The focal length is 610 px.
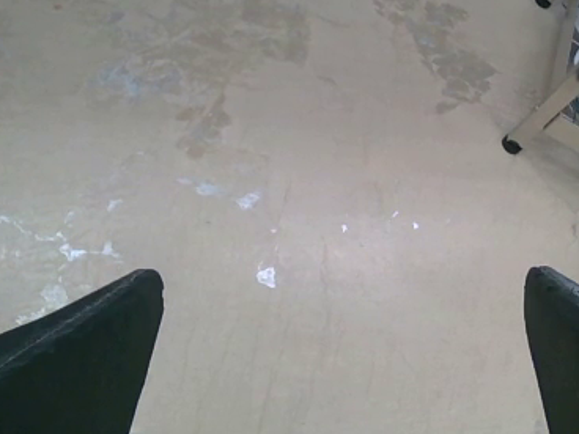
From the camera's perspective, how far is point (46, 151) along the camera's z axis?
0.51 m

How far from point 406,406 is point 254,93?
12.27 inches

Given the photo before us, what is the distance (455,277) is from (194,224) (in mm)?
238

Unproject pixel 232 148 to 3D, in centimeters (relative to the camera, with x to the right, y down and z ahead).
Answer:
(-4.9, -6.1, 55.4)

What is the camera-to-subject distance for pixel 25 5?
22.14 inches

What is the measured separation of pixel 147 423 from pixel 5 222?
18.0 centimetres

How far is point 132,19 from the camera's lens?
23.03 inches

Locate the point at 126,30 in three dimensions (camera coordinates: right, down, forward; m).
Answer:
(-0.149, -0.172, 0.578)

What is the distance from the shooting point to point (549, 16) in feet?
2.48

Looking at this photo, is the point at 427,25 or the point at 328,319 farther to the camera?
the point at 427,25

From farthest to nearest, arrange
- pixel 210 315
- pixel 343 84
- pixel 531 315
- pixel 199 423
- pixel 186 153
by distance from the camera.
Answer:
pixel 343 84 → pixel 186 153 → pixel 210 315 → pixel 199 423 → pixel 531 315

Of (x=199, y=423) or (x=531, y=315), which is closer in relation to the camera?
(x=531, y=315)

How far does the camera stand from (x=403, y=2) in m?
0.69

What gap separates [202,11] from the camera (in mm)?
610

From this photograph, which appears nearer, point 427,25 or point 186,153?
point 186,153

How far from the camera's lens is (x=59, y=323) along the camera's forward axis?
0.382ft

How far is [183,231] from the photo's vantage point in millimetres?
510

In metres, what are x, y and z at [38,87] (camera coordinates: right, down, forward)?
(-0.206, -0.108, 0.532)

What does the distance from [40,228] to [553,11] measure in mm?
665

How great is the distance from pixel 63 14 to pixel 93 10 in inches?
1.02

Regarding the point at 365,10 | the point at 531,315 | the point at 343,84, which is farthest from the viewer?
the point at 365,10

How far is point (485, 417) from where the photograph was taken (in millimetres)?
505

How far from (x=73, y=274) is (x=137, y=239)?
52 mm
